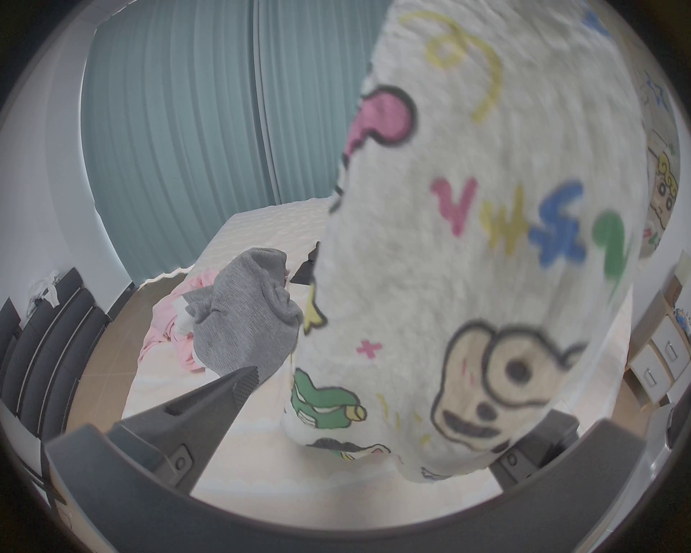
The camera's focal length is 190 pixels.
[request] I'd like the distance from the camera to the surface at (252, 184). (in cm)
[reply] 121.7
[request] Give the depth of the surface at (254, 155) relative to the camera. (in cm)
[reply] 110.5
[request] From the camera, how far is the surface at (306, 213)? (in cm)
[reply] 85.7
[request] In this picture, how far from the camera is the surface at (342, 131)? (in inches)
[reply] 47.2
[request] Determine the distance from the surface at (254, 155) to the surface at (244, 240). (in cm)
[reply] 88.2
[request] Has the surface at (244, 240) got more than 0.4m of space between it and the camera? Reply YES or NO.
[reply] YES
